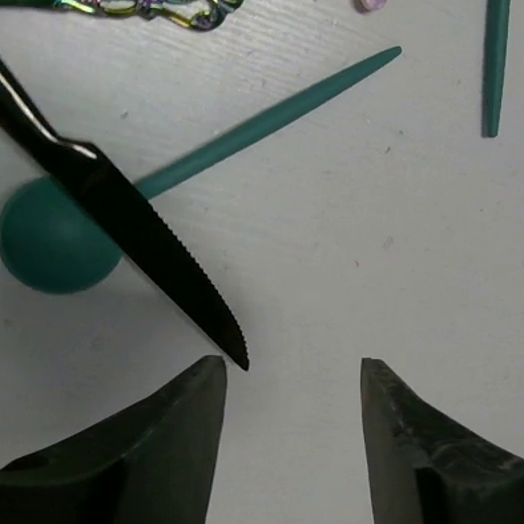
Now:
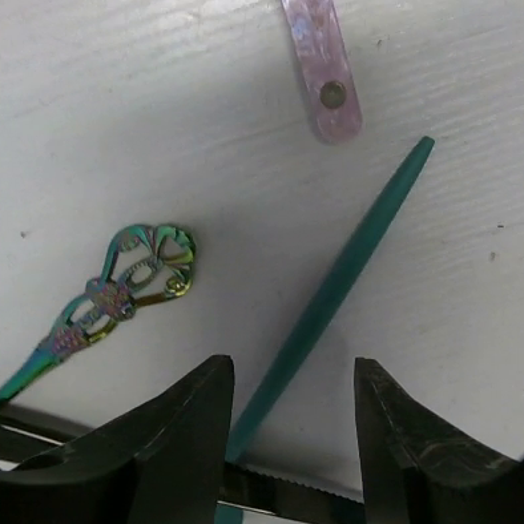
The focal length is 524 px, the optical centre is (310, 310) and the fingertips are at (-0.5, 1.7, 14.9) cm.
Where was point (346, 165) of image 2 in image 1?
[356, 27]
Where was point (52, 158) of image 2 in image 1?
out of view
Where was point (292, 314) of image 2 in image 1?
[263, 103]
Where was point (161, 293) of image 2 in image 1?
[188, 18]
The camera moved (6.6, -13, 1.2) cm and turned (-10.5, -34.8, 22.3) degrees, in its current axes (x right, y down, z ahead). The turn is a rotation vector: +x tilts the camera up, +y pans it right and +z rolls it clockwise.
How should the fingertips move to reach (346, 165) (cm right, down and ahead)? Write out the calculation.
Same point in image 1: (356, 27)
Lens distortion: small
Corrected for the turn = (356, 27) rotated by (10.5, 34.8, -22.3) degrees = (573, -265)
Parallax in y = -265 - 165 = -430 px
Pixels from centre = -265 - 310 = -575 px
Depth = (focal length · move down - pixels from centre · move ahead) / parallax = (524 · (-13) - (-575) · 1.2) / (-430) = (-6812 - (-690)) / (-430) = -6122 / (-430) = 14.2 cm
Right of the camera = (x - centre x) · depth / focal length = (346 - 310) · 14.2 / 524 = 1.0 cm
Down from the camera = (y - centre y) · depth / focal length = (165 - 310) · 14.2 / 524 = -3.9 cm
Offset = (right, down, depth) - fingertips = (1.0, -3.9, 14.2) - (-0.5, 1.7, 14.9) = (1.5, -5.6, -0.7) cm
Between the fingers? no
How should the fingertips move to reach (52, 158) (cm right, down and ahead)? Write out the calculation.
Same point in image 1: out of view, so can't triangulate
Depth ≈ 14.0 cm
Right of the camera = (x - centre x) · depth / focal length = (52 - 310) · 14.0 / 524 = -6.9 cm
Down from the camera = (y - centre y) · depth / focal length = (158 - 310) · 14.0 / 524 = -4.1 cm
Offset = (right, down, depth) - fingertips = (-6.9, -4.1, 14.0) - (-0.5, 1.7, 14.9) = (-6.4, -5.8, -0.9) cm
Between the fingers? no
